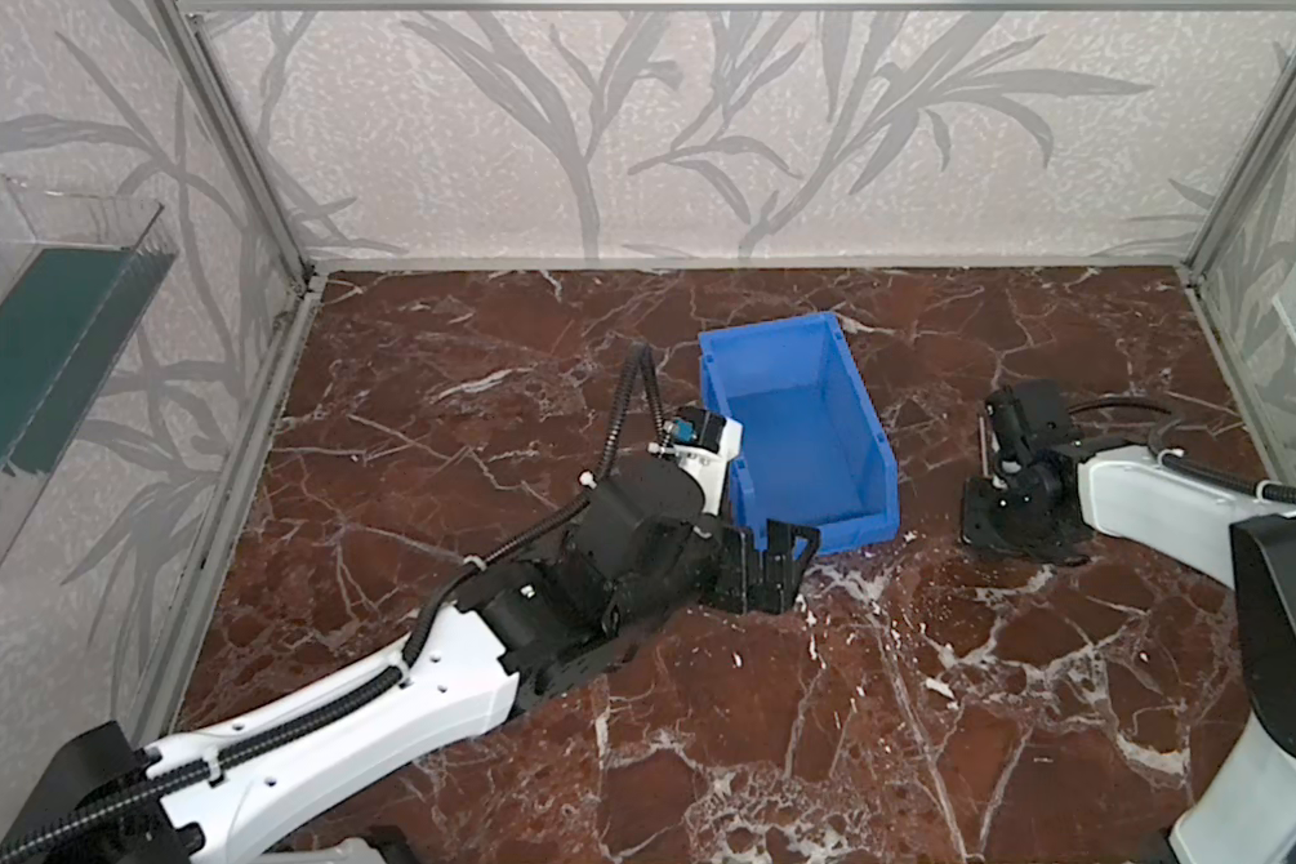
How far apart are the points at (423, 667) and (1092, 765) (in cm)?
63.1
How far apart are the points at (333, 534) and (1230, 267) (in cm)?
113.5
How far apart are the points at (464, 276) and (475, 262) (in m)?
0.03
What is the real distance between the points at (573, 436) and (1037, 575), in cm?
51.8
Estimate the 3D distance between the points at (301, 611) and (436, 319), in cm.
39.3
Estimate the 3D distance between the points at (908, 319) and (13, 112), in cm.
93.1
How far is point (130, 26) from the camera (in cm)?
93.1
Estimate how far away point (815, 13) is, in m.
1.01
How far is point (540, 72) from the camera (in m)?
1.06
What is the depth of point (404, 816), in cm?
82.0
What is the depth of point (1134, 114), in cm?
111.6
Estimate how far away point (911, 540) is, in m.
0.99
